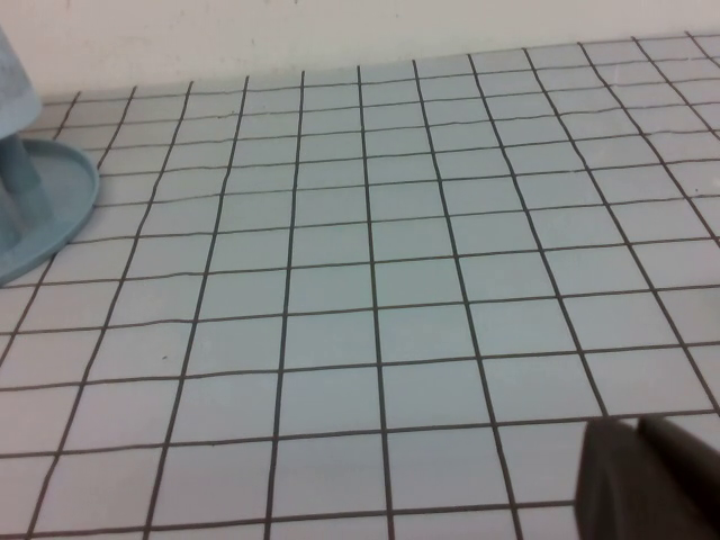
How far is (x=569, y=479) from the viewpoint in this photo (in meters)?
0.250

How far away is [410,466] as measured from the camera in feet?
0.840

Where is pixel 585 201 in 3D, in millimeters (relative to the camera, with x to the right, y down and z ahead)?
(129, -42, 375)

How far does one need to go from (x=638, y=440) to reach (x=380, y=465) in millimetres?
164

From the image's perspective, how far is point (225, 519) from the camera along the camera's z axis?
0.243 meters

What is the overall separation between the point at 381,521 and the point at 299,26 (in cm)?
37.0

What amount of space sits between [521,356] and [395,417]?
0.064 metres

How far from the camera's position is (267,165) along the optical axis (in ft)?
1.365

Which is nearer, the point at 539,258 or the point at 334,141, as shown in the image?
the point at 539,258

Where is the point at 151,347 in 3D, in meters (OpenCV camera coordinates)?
(-0.090, 0.031, 0.307)

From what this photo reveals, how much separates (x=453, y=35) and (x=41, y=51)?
29.6 centimetres

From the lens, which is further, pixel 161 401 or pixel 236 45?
pixel 236 45

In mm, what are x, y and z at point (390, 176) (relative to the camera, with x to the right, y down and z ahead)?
(24, -61, 402)

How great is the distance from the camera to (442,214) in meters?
0.372

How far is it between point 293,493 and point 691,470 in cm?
17.8

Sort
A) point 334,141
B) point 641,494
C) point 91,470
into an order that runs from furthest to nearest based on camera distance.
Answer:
point 334,141
point 91,470
point 641,494

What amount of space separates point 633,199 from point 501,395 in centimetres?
16.1

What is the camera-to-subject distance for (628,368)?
0.943 feet

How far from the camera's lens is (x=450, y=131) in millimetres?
437

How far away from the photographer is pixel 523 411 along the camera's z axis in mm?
273

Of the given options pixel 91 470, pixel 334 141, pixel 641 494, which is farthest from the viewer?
pixel 334 141

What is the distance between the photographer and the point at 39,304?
331 millimetres
